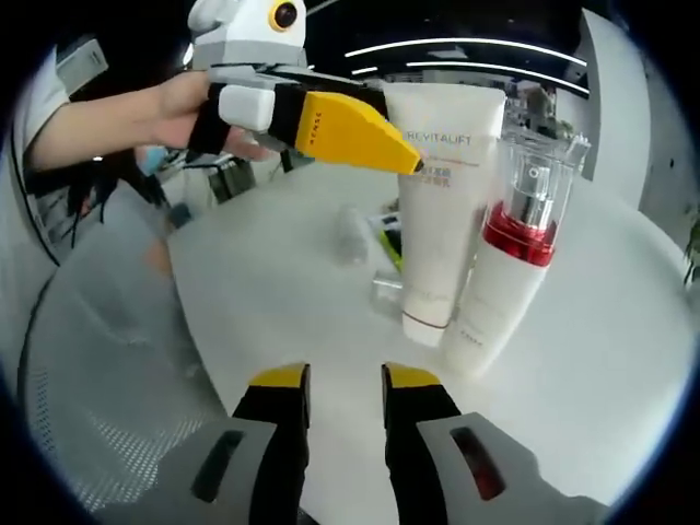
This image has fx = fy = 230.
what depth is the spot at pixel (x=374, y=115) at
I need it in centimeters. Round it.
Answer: About 7 centimeters.
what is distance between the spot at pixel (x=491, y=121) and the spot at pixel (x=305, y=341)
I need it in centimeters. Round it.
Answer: About 21 centimeters.
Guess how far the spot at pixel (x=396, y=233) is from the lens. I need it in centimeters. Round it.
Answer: About 32 centimeters.
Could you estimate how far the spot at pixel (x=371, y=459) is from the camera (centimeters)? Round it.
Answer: About 12 centimeters.
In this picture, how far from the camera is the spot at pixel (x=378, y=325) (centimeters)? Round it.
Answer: About 21 centimeters.
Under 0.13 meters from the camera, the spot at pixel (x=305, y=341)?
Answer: Nope.
